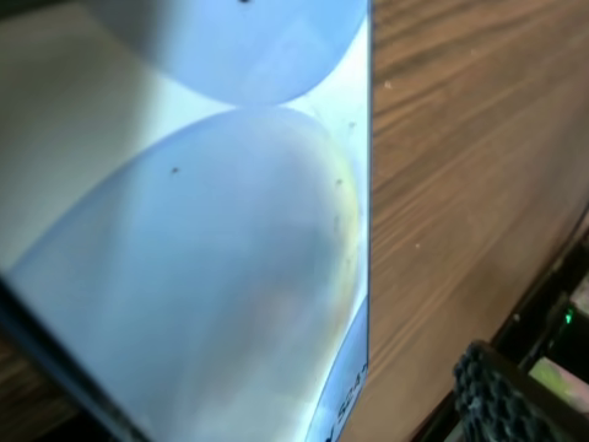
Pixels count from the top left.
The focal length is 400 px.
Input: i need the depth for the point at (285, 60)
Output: ~2.8 inches
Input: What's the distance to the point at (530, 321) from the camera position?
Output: ~14.9 inches
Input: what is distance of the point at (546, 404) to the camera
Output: ~2.4 inches
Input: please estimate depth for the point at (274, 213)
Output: ~3.4 inches
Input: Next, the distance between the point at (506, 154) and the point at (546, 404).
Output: ~5.4 inches
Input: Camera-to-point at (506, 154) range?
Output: ~6.8 inches
